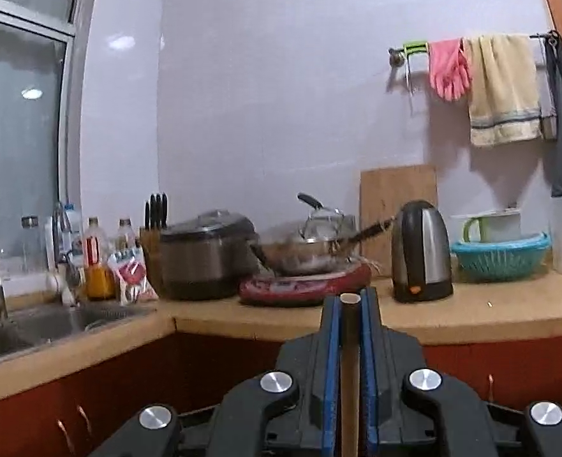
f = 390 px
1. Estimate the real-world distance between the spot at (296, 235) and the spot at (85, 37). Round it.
49 inches
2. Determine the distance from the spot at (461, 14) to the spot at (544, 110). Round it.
18 inches
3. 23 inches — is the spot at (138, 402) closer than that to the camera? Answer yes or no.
no
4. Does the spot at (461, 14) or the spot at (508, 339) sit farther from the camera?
the spot at (461, 14)
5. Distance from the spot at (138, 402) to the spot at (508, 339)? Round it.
32 inches
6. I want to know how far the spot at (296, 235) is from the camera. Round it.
40 inches
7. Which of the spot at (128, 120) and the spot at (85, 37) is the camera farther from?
the spot at (128, 120)
